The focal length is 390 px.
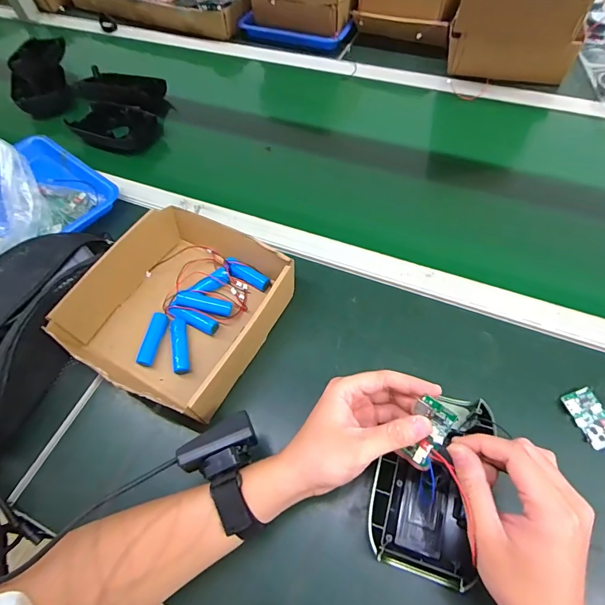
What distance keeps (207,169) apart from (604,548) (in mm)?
956

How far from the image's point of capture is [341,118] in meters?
1.020

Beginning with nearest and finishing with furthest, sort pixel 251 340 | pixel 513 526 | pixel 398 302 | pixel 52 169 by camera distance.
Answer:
1. pixel 513 526
2. pixel 251 340
3. pixel 398 302
4. pixel 52 169

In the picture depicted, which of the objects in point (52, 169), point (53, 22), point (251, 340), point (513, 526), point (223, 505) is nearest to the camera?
point (513, 526)

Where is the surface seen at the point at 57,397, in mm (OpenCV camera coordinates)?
(-287, 111, 452)

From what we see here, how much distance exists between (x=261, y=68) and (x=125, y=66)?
353mm

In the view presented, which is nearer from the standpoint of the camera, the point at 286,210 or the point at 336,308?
the point at 336,308

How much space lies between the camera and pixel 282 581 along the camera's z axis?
34.5cm

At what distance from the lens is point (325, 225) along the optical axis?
1.210 metres

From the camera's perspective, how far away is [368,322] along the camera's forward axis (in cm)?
46.9

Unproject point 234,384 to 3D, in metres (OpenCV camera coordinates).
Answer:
(-0.078, 0.094, 0.440)

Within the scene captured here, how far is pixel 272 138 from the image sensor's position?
1.024 m

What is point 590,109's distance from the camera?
650 mm

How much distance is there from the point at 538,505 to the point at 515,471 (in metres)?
0.022

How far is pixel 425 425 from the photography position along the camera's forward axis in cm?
30.8

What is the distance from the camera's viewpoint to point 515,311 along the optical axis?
0.462 meters

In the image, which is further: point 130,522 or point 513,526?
point 130,522

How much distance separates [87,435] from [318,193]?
91.3cm

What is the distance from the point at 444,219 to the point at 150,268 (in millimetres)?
902

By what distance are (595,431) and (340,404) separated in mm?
268

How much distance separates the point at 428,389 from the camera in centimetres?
31.9

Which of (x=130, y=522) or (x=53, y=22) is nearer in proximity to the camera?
(x=130, y=522)

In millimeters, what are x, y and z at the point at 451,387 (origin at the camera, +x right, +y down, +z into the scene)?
(165, 94, 427)
